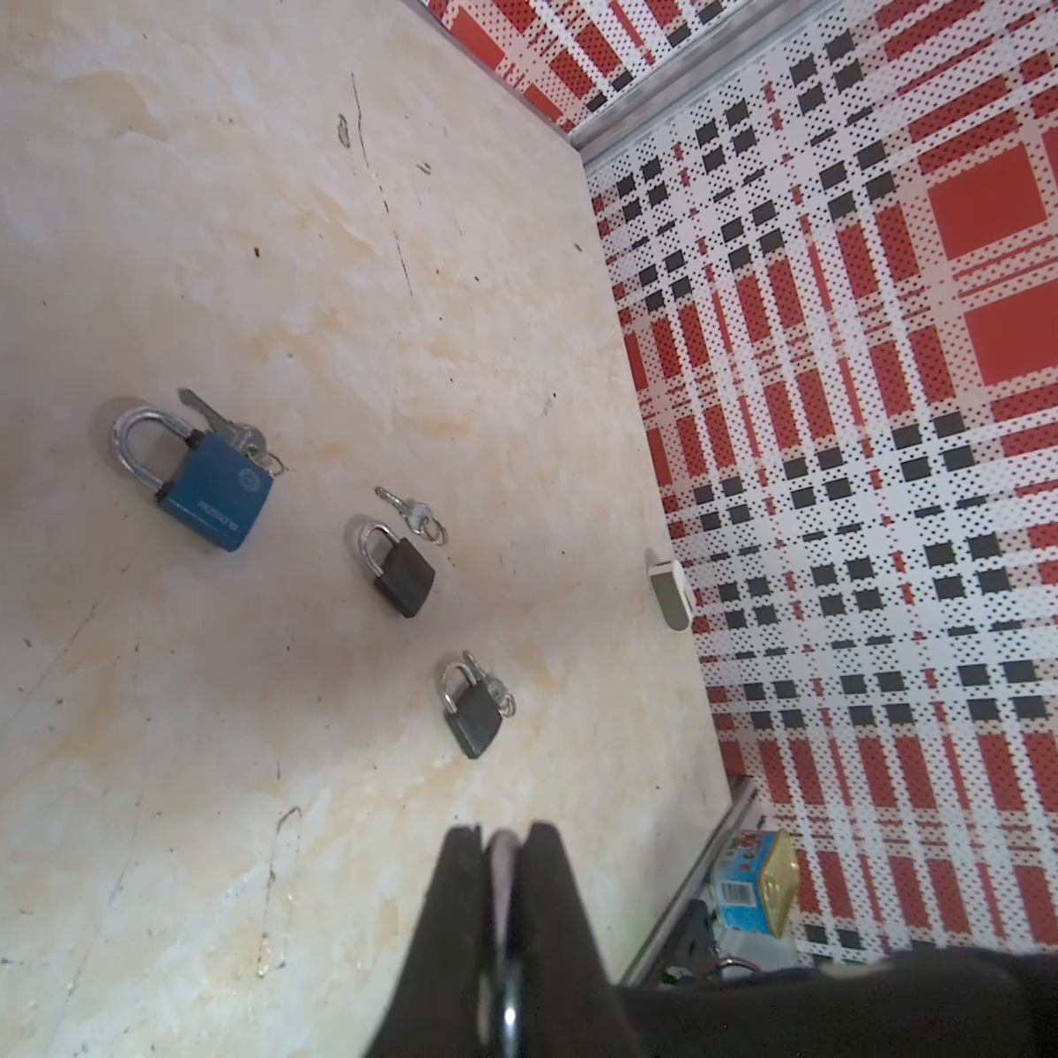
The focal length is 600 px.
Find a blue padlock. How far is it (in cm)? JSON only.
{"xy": [214, 494], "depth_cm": 24.8}
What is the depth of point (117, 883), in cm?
20.5
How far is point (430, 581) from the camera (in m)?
0.34
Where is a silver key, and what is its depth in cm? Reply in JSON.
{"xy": [420, 516], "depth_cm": 35.8}
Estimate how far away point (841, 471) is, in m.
0.61
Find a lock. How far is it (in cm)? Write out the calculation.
Location: (402, 570)
Endpoints: (362, 528), (425, 600)
Apparent size = √((425 − 362)² + (600 − 528)²) = 96 px
Physical size ≈ 5.0 cm
Distance from the camera = focal length × physical size ÷ apparent size = 600 × 5.0 ÷ 96 = 31.2 cm
